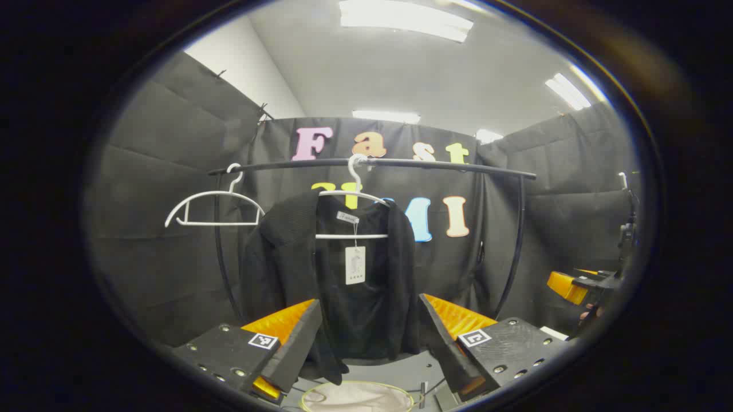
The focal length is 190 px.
Query: What distance is the black garment at (357, 317) from the camera at? Reply in plain English.
Result: The depth is 39 cm.
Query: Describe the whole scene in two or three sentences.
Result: A wide, rounded fisheye view shows a clothes rail in a space enclosed by black fabric, with a dark garment on a white hanger and another white hanger left empty. Colourful letters are fixed to the black backdrop, and bright lights shine from the ceiling. The black and orange jaws of a gripper reach in from the bottom of the view.
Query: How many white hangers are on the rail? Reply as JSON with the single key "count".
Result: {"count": 2}
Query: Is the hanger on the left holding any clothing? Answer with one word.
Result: No
Query: When you look at this picture and think about how far things are from the camera, which would you say is nearer, the spot at (265, 119) or the point at (435, 165)? Reply in plain English.
Result: Should be the point at (435, 165).
